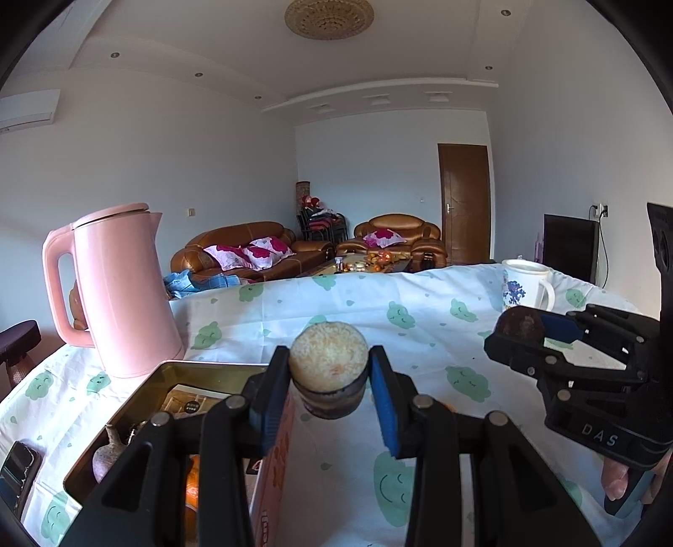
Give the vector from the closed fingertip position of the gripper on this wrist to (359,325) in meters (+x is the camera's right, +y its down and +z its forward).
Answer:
(0.046, 0.025, 0.266)

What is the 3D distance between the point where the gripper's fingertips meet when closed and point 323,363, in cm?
2.2

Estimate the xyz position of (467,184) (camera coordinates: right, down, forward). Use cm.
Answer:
(232.7, -173.5, 362.4)

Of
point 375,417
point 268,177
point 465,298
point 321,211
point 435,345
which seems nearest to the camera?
point 375,417

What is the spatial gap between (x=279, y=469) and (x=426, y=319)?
1.122 feet

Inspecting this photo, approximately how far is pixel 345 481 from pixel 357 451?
33 mm

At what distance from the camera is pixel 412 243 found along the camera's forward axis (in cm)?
355.3

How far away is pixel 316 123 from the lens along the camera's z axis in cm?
418.6

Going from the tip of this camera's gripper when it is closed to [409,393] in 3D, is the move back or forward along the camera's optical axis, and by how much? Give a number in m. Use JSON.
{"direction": "back", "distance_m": 0.047}

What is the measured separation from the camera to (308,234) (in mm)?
4228

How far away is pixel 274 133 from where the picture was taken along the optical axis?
3.828 m

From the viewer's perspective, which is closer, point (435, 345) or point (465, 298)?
point (435, 345)

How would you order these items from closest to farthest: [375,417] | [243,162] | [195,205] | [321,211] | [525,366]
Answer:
[525,366]
[375,417]
[195,205]
[243,162]
[321,211]

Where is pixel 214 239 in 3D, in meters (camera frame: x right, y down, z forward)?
(-1.274, -0.532, 2.615)

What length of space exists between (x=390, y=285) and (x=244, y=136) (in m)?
3.793

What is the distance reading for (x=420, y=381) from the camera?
26.3 cm

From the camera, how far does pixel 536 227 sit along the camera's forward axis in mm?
2254

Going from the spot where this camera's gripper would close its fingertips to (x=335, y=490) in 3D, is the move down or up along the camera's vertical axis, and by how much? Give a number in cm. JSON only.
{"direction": "down", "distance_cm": 11.3}

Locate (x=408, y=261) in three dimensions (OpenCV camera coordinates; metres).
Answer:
(0.760, -0.253, 2.398)

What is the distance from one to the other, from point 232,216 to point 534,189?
3863mm

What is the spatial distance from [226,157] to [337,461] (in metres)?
3.636

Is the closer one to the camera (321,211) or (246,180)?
(246,180)

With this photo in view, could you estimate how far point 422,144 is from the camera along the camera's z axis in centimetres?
367.6

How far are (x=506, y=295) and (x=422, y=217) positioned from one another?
402.9 centimetres

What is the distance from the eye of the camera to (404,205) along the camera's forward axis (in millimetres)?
4077

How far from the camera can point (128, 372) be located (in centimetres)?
25.0

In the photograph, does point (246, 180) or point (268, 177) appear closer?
point (246, 180)
